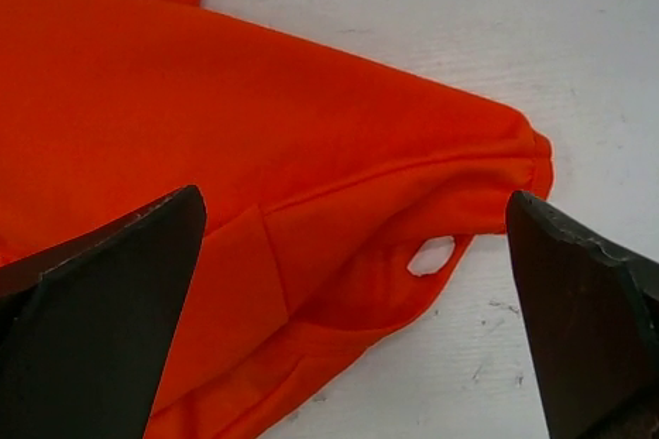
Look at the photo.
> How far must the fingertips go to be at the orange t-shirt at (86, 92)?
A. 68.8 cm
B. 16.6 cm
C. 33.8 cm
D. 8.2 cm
B
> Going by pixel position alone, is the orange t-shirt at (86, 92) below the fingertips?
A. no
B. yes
A
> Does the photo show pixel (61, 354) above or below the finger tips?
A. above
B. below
B
